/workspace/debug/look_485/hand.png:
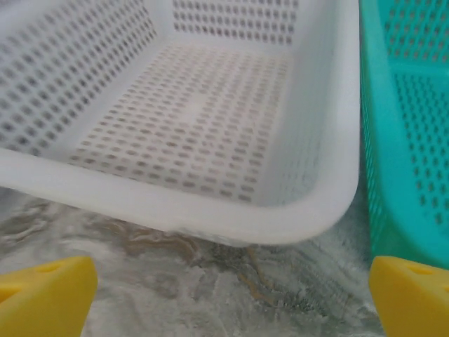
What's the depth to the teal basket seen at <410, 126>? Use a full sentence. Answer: The range from the camera to the teal basket seen at <410, 126> is 10.7 in.
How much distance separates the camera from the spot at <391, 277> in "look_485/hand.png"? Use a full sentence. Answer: The distance from the camera to the spot at <391, 277> in "look_485/hand.png" is 3.2 in.
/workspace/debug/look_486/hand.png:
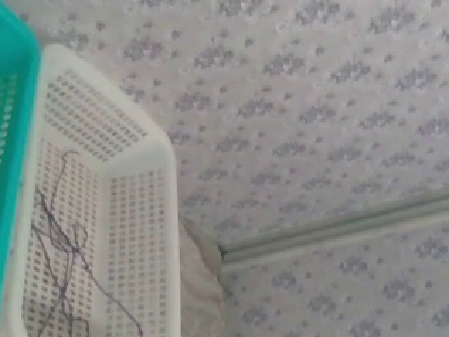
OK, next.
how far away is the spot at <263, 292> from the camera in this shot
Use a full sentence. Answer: The depth at the spot at <263, 292> is 42.3 in.
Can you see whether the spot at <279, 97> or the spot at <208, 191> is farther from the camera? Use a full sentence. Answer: Comparing how far the spot at <279, 97> and the spot at <208, 191> are from the camera, the farther is the spot at <208, 191>.
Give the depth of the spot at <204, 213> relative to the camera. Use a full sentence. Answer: Measured from the camera, the spot at <204, 213> is 39.8 in away.
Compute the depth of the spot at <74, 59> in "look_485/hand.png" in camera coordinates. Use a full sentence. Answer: The depth of the spot at <74, 59> in "look_485/hand.png" is 10.5 in.
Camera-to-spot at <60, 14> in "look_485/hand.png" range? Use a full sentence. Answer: The spot at <60, 14> in "look_485/hand.png" is at a depth of 9.7 in.
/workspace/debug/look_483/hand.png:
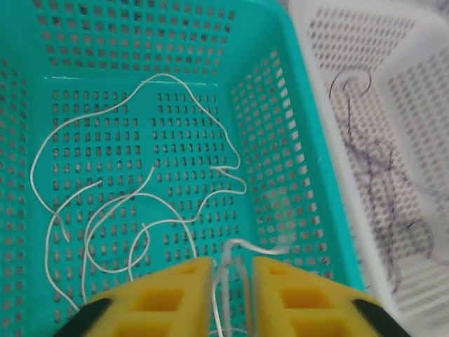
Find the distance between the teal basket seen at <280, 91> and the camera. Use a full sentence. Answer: In this image, the depth of the teal basket seen at <280, 91> is roughly 10.0 in.
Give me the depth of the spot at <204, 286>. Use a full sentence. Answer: From the viewpoint of this photo, the spot at <204, 286> is 2.8 in away.
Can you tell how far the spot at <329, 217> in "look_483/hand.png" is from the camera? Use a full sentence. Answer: Relative to the camera, the spot at <329, 217> in "look_483/hand.png" sits at a depth of 8.3 in.
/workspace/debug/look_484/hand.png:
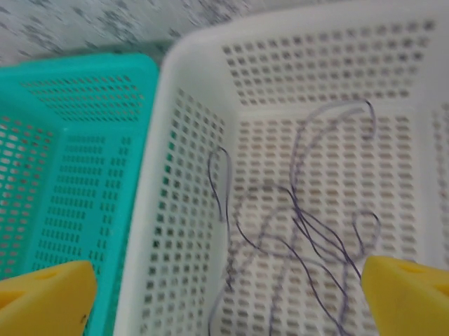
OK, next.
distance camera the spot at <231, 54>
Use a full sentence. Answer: In camera coordinates, the spot at <231, 54> has a depth of 9.9 in.
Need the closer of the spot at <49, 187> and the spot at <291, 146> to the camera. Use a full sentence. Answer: Checking the spot at <49, 187> against the spot at <291, 146>, the one with less depth is the spot at <291, 146>.
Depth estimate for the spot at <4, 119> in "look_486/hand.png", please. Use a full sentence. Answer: The distance between the lens and the spot at <4, 119> in "look_486/hand.png" is 20.4 in.
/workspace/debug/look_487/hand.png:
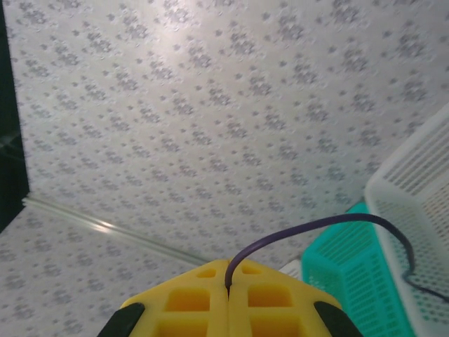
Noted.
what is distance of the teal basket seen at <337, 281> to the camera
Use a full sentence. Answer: The teal basket seen at <337, 281> sits 28.2 in from the camera.
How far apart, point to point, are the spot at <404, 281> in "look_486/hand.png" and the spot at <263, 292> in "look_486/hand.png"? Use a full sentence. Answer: The spot at <404, 281> in "look_486/hand.png" and the spot at <263, 292> in "look_486/hand.png" sit about 9.9 in from each other.
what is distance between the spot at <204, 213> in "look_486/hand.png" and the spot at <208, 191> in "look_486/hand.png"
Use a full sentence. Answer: The vector from the spot at <204, 213> in "look_486/hand.png" to the spot at <208, 191> in "look_486/hand.png" has a length of 3.0 in.
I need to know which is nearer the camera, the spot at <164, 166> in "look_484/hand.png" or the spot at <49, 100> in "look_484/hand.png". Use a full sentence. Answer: Of the two, the spot at <164, 166> in "look_484/hand.png" and the spot at <49, 100> in "look_484/hand.png", the one nearest the camera is the spot at <164, 166> in "look_484/hand.png".
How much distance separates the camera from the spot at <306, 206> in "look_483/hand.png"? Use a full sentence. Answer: Relative to the camera, the spot at <306, 206> in "look_483/hand.png" sits at a depth of 9.0 in.
